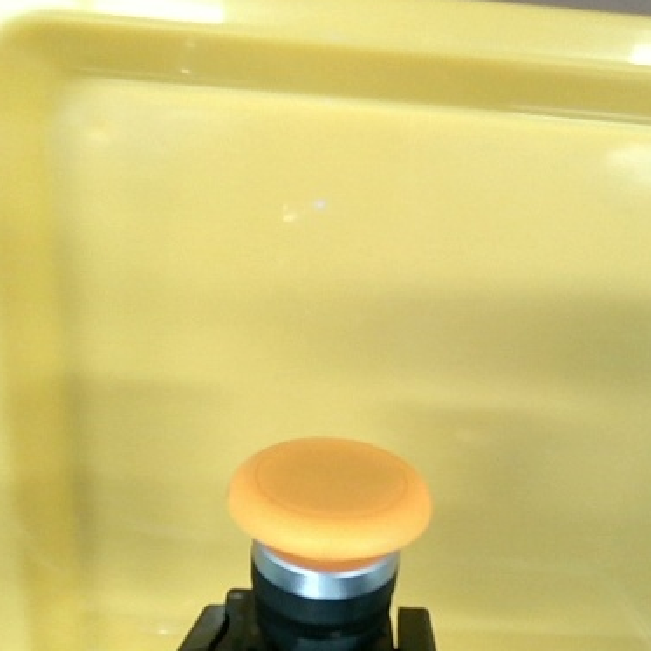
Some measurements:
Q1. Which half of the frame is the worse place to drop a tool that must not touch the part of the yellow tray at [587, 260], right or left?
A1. Right.

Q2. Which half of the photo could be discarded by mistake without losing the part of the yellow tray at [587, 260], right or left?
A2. Left.

